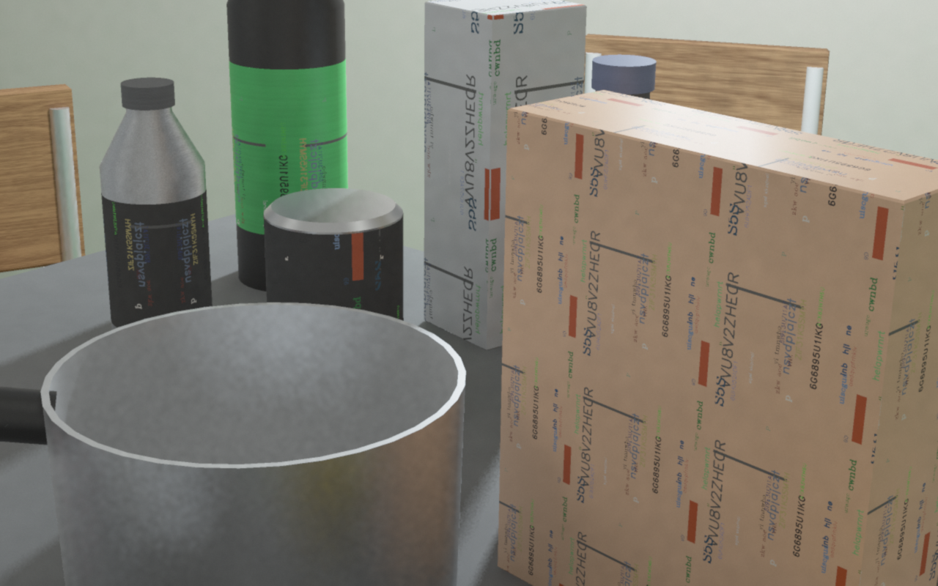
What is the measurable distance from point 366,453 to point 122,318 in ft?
1.210

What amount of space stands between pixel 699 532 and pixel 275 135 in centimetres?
47.9

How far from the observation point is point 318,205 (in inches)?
30.08

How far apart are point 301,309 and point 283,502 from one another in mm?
164

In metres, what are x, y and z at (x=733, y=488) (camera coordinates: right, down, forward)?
(0.095, 0.071, 0.518)

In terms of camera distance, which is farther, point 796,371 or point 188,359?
point 188,359

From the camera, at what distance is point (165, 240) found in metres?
0.827

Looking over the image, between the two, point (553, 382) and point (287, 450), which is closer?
point (553, 382)

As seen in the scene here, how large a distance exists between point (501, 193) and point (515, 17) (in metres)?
0.101

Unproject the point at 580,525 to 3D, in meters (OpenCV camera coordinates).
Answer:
(0.045, 0.094, 0.583)

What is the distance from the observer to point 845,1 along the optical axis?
2.867 metres

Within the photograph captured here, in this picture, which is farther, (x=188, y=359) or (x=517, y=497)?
(x=188, y=359)

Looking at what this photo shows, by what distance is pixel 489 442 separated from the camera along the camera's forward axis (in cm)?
74.7

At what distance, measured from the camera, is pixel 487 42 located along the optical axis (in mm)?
806

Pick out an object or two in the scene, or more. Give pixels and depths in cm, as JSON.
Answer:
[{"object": "bottle", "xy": [154, 209], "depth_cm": 81.9}, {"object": "box", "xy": [470, 141], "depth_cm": 83.7}]

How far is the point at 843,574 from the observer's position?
19.32 inches

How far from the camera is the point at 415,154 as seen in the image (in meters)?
3.244

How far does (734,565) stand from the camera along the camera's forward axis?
0.526 metres
